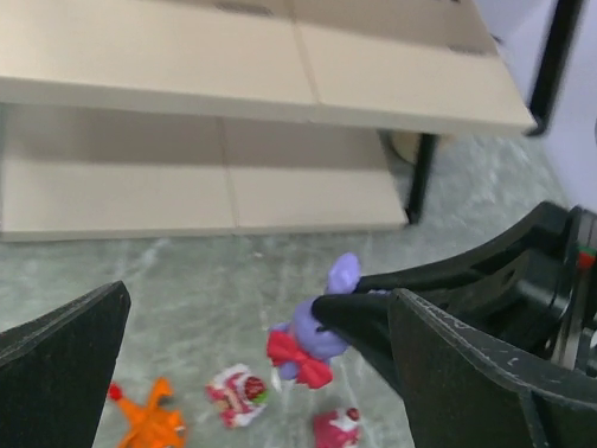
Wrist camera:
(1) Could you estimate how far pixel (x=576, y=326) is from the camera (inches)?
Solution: 5.9
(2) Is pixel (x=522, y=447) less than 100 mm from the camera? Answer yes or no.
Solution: yes
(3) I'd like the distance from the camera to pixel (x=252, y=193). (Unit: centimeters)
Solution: 53.2
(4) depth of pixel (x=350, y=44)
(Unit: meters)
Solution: 0.386
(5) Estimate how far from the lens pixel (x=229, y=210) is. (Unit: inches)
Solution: 20.1
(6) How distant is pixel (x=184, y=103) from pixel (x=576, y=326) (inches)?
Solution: 9.8
